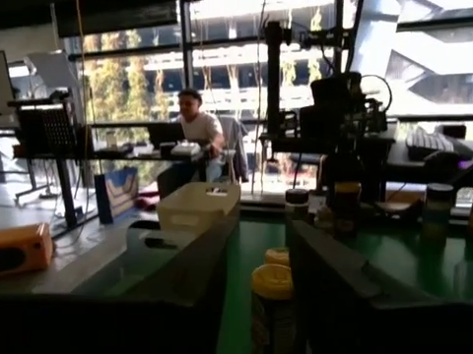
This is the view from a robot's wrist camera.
**Question:** gripper to the yellow-lidded jars: go left or go right?
**Answer:** right

**Question:** What's the remaining forward stroke to the yellow-lidded jars, in centimeters? A rough figure will do.
**Answer:** 15

